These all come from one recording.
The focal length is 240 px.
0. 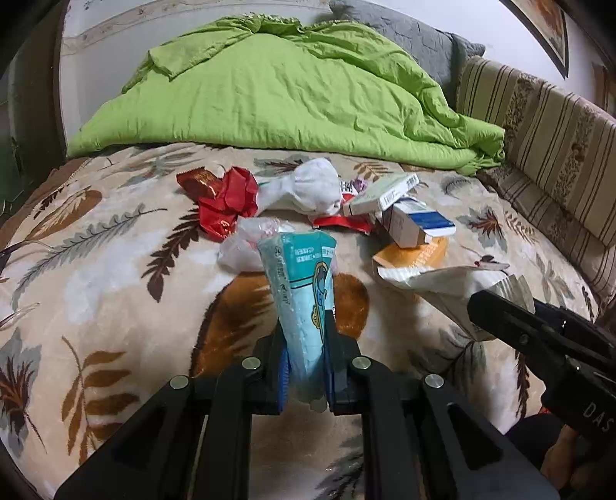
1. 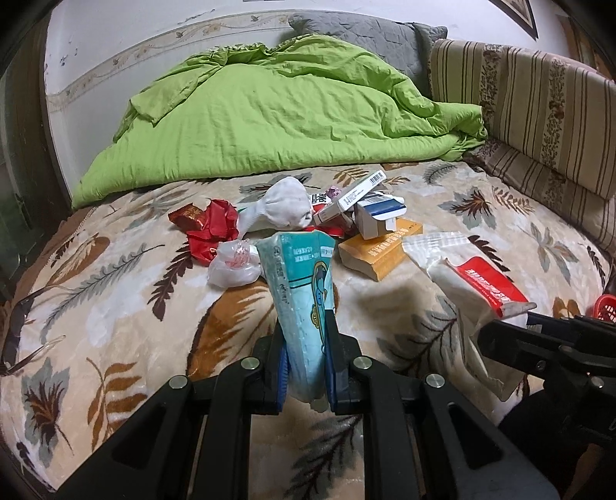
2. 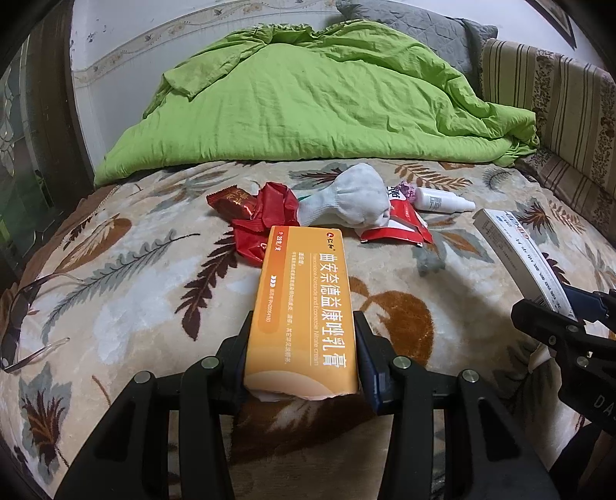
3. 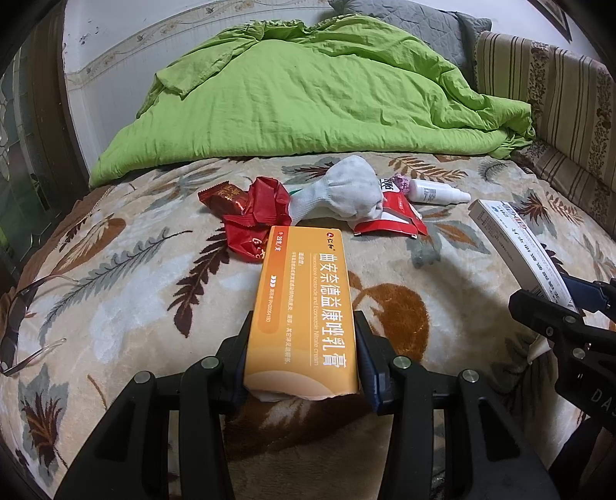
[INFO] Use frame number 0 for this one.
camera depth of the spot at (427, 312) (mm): 183
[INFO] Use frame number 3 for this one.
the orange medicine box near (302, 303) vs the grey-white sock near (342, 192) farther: grey-white sock
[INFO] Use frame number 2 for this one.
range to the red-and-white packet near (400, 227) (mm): 227
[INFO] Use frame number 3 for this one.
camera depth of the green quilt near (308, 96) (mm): 451
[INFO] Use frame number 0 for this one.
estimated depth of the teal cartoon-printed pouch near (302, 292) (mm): 86
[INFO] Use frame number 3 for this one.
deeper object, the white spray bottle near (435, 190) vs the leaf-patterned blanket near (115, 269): white spray bottle
